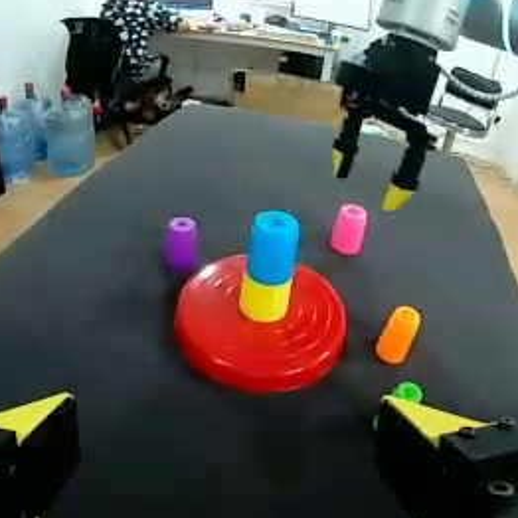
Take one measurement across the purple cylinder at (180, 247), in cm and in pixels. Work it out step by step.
True span ≈ 6.1 cm
Edge pixels: (180, 218), (180, 271)
Span in pixels = 271 − 218 = 53 px
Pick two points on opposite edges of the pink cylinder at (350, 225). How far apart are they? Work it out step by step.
True span ≈ 6.4 cm
Edge pixels: (343, 254), (355, 206)
Span in pixels = √((355 − 343)² + (254 − 206)²) = 49 px
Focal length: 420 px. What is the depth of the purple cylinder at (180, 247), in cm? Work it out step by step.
Distance from the camera = focal length × true span ÷ span in pixels = 420 × 6.1 ÷ 53 = 48.3 cm
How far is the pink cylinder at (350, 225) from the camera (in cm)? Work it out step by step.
Distance from the camera = focal length × true span ÷ span in pixels = 420 × 6.4 ÷ 49 = 54.9 cm
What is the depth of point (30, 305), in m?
0.414
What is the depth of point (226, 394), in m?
0.350
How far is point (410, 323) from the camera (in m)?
0.358
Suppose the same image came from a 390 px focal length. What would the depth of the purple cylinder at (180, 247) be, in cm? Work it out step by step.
Distance from the camera = focal length × true span ÷ span in pixels = 390 × 6.1 ÷ 53 = 44.9 cm
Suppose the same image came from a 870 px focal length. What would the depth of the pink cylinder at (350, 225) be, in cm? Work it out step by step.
Distance from the camera = focal length × true span ÷ span in pixels = 870 × 6.4 ÷ 49 = 113.6 cm
